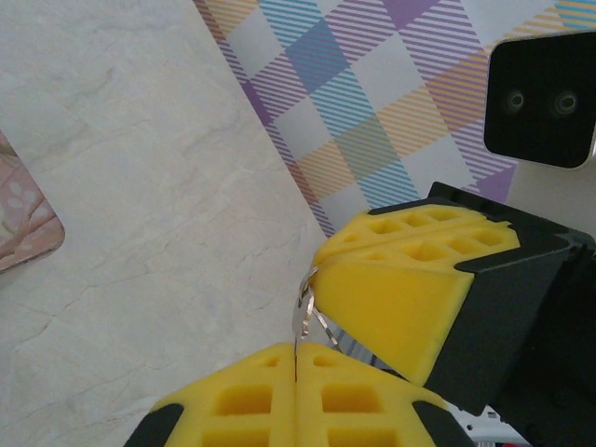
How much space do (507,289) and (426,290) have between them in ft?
0.079

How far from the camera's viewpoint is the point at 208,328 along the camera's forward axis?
401 mm

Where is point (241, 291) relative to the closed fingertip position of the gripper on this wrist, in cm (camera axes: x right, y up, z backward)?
(-6.5, -4.8, -36.6)

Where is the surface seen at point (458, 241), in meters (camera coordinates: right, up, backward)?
(0.049, -0.005, -0.108)

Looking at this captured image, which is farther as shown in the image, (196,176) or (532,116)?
(196,176)

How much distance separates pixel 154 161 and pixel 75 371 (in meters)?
0.235

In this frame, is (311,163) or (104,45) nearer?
(104,45)

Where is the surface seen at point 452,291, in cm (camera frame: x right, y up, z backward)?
(4.0, -1.7, -9.1)

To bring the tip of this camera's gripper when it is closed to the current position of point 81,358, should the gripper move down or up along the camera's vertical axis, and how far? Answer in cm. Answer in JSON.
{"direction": "down", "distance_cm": 7.4}

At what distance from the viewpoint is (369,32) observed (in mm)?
574

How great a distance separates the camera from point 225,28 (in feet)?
2.224

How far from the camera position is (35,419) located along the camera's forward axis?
0.854 feet

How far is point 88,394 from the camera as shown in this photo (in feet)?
0.953

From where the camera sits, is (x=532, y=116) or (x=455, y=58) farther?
(x=455, y=58)

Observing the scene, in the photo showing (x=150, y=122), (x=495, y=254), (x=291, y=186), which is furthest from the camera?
(x=291, y=186)

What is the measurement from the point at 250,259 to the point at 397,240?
0.395m

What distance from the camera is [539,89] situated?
12.1cm

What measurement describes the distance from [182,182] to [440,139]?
404mm

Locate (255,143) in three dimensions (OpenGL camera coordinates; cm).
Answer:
(-6.1, 13.3, -60.1)

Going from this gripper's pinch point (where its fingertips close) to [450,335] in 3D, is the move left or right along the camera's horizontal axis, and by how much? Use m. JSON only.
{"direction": "right", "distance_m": 0.041}

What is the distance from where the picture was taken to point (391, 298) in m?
0.096

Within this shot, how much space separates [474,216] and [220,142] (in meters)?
0.456

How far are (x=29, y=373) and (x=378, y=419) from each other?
0.305 metres

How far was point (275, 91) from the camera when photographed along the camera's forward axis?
0.681m

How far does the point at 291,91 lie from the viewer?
666 millimetres

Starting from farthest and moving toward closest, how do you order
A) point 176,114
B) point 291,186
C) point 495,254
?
point 291,186, point 176,114, point 495,254

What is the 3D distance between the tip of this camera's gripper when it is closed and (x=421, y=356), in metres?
0.033
